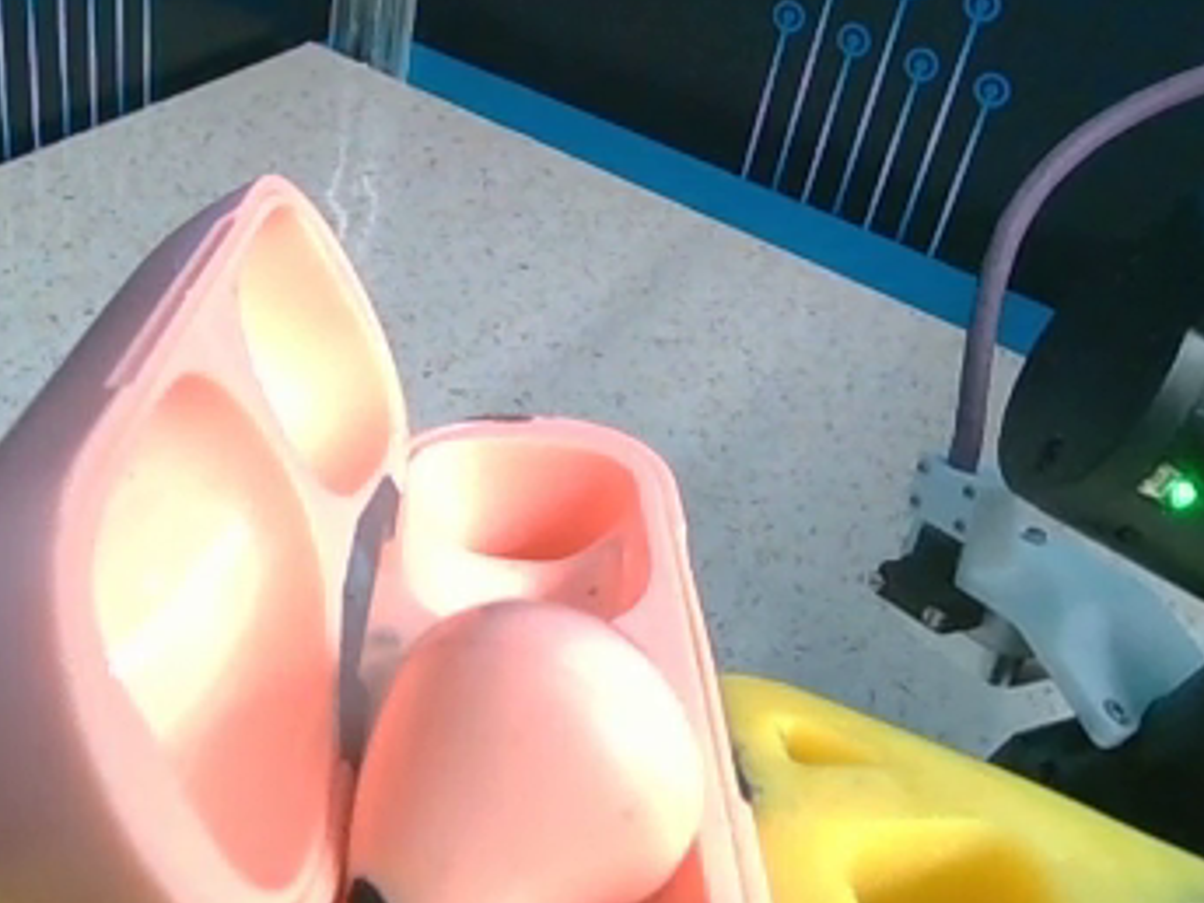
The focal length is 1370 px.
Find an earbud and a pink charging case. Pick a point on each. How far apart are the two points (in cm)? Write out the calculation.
Earbud: at (526, 799), depth ≈ 5.3 cm
Pink charging case: at (106, 680), depth ≈ 4.9 cm
Gap across the image ≈ 1.6 cm
Depth gap = 5.3 - 4.9 = 0.4 cm
Total distance = √(gap across the image² + depth gap²) = √(1.6² + 0.4²) = 1.6 cm
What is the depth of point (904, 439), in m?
0.566
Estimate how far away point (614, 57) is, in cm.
78.0
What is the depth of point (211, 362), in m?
0.072
